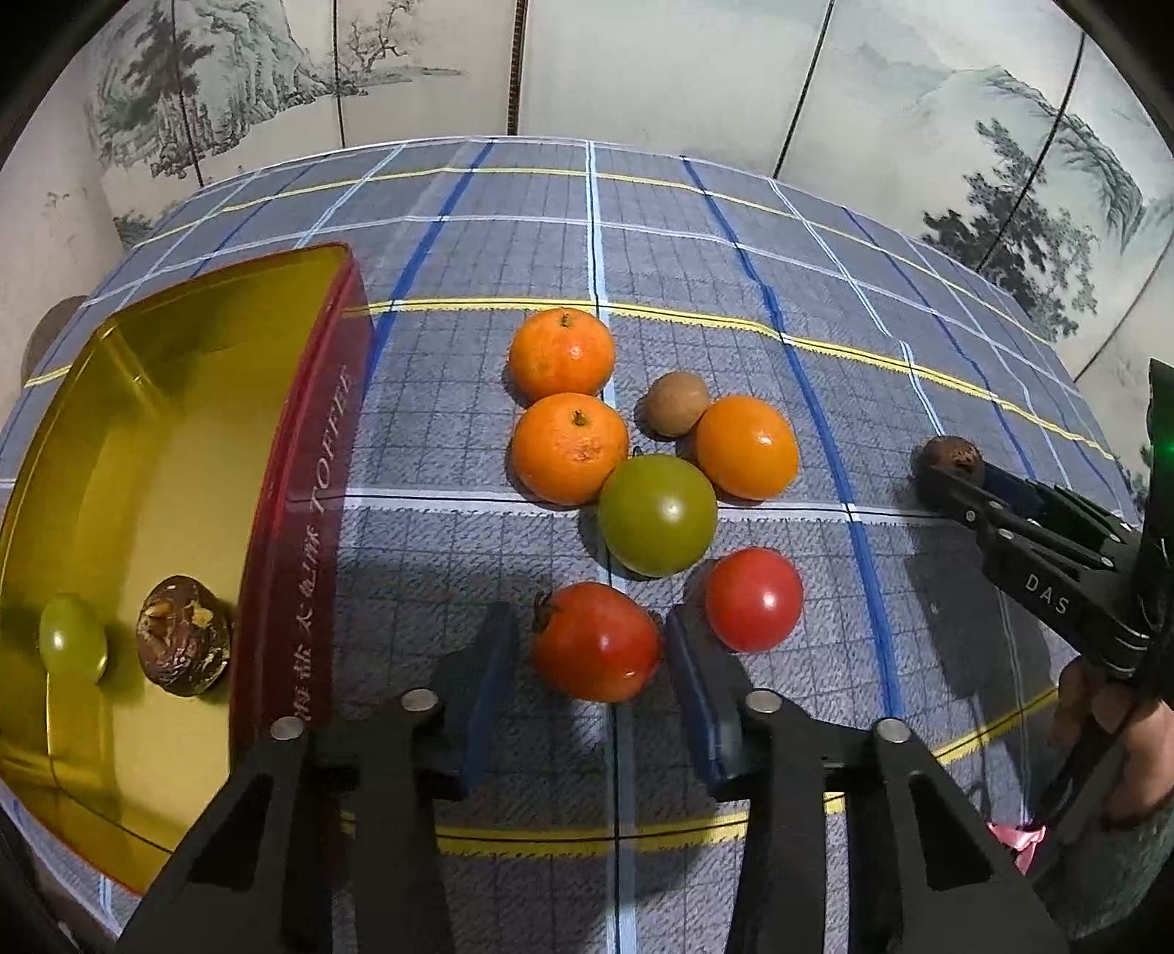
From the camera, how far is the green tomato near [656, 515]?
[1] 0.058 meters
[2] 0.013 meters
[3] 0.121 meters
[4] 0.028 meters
3
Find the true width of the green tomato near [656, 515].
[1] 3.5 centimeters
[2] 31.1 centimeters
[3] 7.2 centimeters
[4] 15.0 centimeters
1
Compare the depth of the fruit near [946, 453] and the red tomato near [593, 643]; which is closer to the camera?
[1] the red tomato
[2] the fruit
1
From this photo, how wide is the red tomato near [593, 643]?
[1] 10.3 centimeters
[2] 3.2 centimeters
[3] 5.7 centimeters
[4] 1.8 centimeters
2
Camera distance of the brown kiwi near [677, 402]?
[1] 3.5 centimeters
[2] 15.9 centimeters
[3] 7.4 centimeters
2
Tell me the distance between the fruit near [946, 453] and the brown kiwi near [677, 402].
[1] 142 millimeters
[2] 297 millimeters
1
